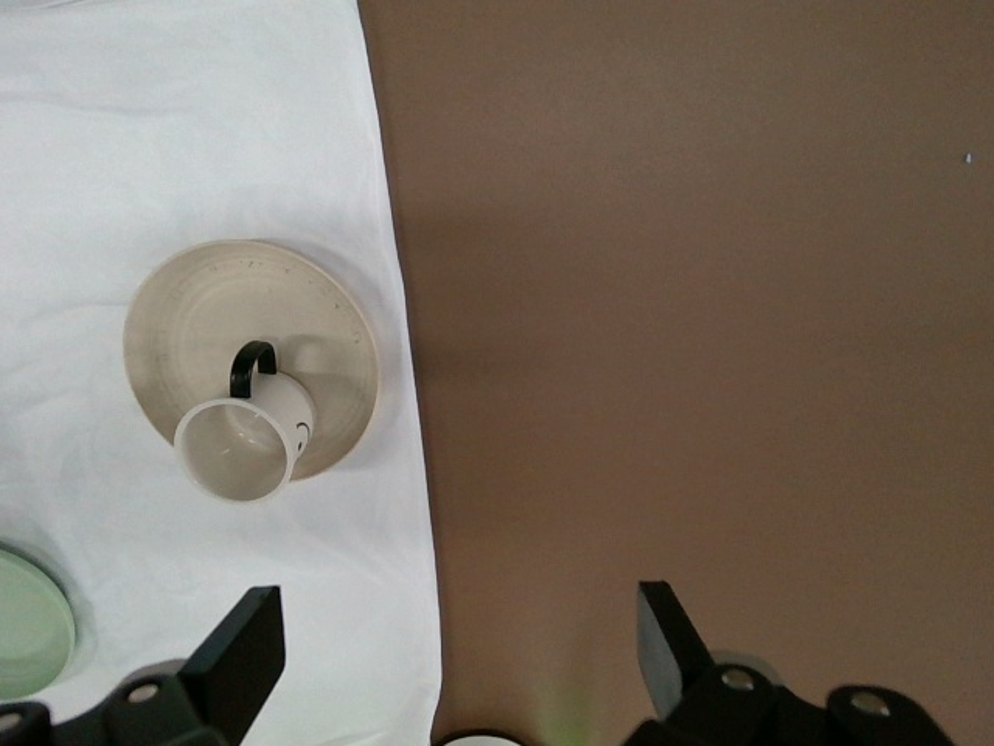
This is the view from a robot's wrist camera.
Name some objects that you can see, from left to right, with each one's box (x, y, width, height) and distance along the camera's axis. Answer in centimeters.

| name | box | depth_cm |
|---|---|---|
| white cloth | [0, 0, 441, 746] | 48.4 |
| beige plate | [124, 241, 255, 238] | 53.0 |
| white mug | [174, 340, 141, 162] | 56.3 |

